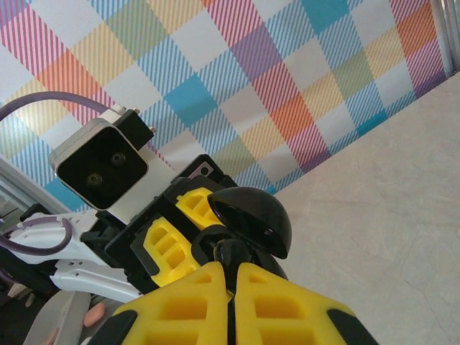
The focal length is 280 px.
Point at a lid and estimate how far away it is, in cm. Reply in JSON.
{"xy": [249, 211], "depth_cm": 10.8}
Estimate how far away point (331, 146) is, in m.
0.744
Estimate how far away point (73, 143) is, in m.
0.157
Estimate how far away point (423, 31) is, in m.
0.660
